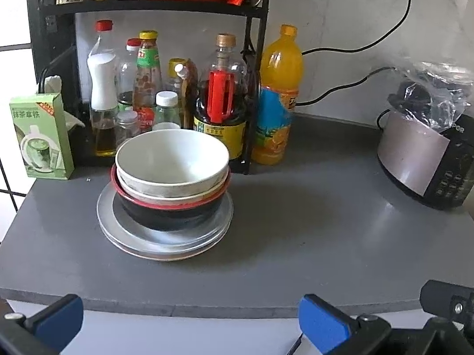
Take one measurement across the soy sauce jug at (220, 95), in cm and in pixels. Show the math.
Actual size ≈ 8.8 cm
Endpoints: (198, 93), (245, 98)
Apparent size = √((245 − 198)² + (98 − 93)²) = 47 px
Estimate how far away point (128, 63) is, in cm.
59.7
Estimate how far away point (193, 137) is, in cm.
49.8
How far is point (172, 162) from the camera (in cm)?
50.8
